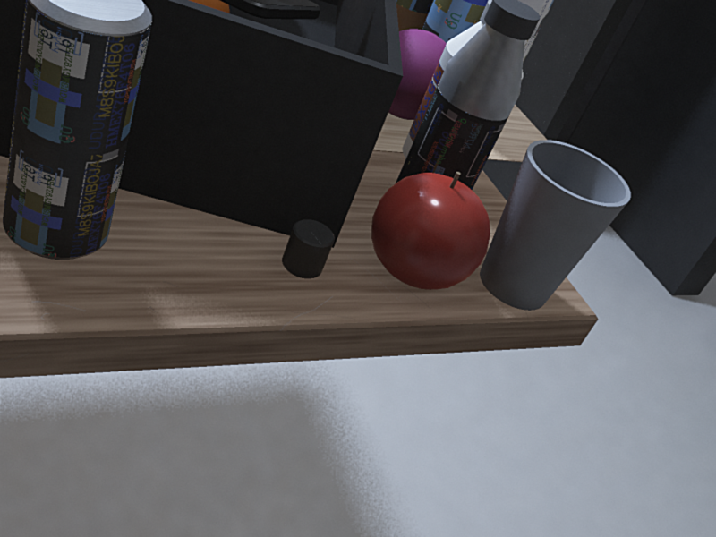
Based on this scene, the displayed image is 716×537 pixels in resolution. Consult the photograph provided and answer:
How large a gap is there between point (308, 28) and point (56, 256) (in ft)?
1.346

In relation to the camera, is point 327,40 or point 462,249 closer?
point 462,249

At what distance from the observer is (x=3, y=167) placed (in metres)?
0.477

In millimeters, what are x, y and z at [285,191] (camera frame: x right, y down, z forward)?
(-42, -45, 497)

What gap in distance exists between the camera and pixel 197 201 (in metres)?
0.502

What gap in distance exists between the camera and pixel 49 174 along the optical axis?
398 millimetres

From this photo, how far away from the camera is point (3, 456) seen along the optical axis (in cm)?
123.4

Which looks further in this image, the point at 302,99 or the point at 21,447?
the point at 21,447

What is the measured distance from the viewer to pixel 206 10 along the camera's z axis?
43.4cm

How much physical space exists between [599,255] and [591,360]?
1.541 feet

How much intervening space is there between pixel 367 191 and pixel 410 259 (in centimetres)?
11.7

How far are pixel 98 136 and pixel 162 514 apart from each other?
969mm

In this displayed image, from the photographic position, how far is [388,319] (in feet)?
1.599

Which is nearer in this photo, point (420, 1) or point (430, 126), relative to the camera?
point (430, 126)

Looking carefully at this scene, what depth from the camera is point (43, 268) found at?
1.401 feet

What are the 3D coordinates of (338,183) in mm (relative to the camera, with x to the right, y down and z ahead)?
(-11, -49, 494)

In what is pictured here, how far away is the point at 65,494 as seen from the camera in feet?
4.005
